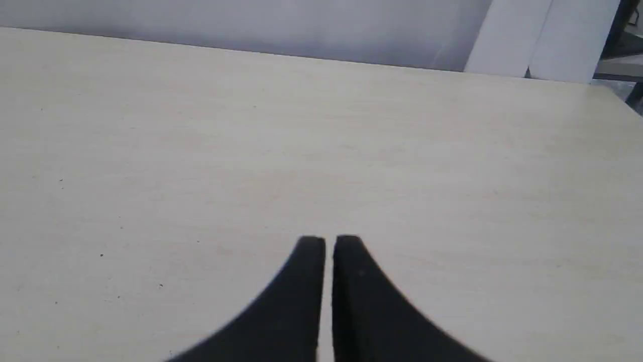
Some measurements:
Can you tell how far the surface at (8,334) is from the camera, in m? Return JSON.

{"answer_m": 0.262}

Compute the norm of the vector from the surface at (39,98) to the surface at (245,14). Report lengths in m. Return JSON.

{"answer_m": 0.298}

distance from camera to the surface at (57,275), in m? Return JSON.

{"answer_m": 0.300}

How far does the camera sit from the surface at (391,233), in m? Return JSON.

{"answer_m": 0.375}

Camera-to-surface at (245,14) range, in m? Return JSON.

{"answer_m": 0.656}

Which is the more faraway one, the surface at (39,98) or the surface at (131,342)? Return JSON.

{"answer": "surface at (39,98)"}

